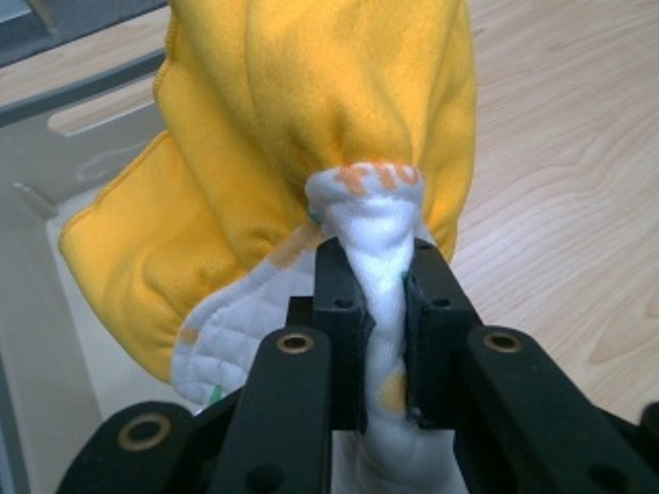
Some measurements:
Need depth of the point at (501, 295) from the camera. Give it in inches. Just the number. 12.3
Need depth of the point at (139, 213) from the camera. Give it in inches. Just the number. 6.7
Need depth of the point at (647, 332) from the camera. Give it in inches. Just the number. 11.8
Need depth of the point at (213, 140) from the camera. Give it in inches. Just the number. 5.2
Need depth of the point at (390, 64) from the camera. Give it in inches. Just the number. 3.5
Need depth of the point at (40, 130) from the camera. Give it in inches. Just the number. 11.3
